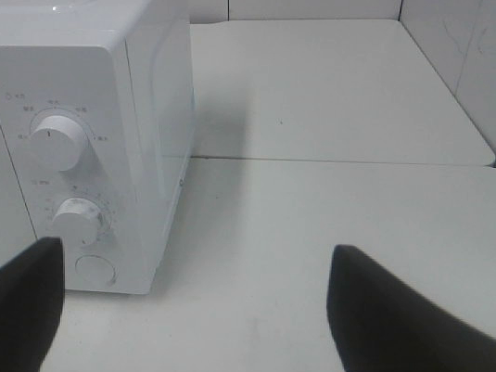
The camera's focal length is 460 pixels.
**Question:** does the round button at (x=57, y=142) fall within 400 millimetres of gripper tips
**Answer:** yes

